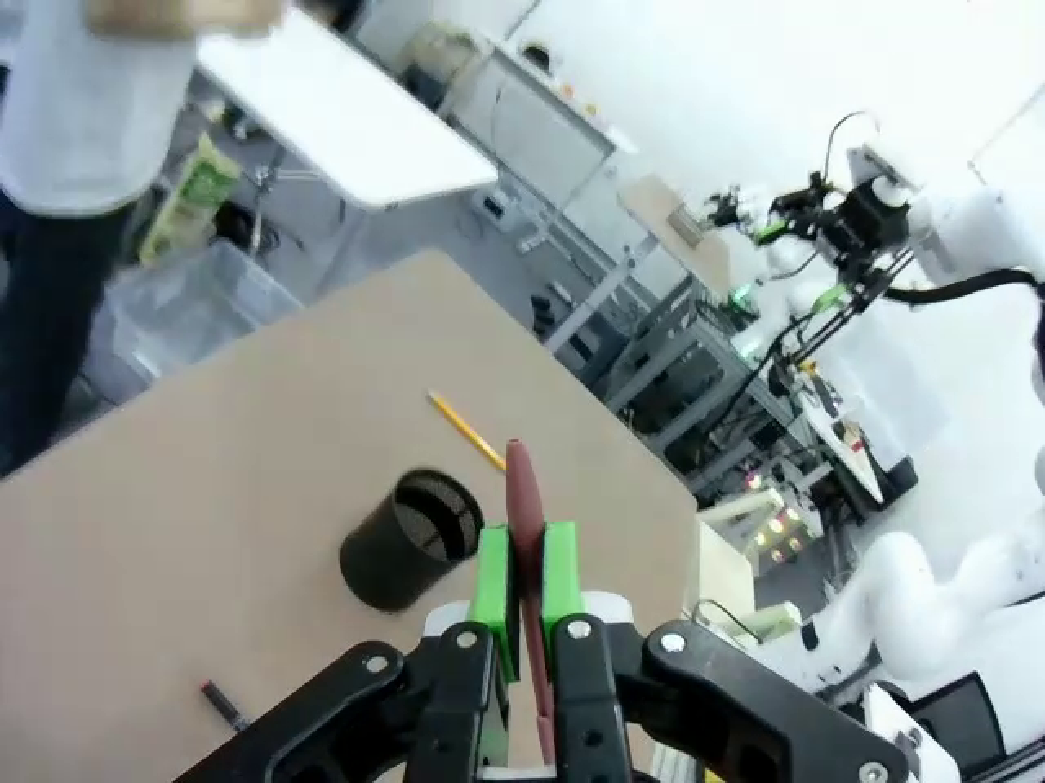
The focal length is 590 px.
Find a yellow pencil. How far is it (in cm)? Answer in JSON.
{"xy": [441, 403], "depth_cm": 68.2}
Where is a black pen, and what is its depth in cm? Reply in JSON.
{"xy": [208, 689], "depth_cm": 32.8}
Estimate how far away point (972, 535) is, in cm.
277.3
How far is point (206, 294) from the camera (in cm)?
170.4
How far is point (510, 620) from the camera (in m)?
0.122
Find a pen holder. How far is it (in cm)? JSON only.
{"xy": [397, 578], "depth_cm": 44.2}
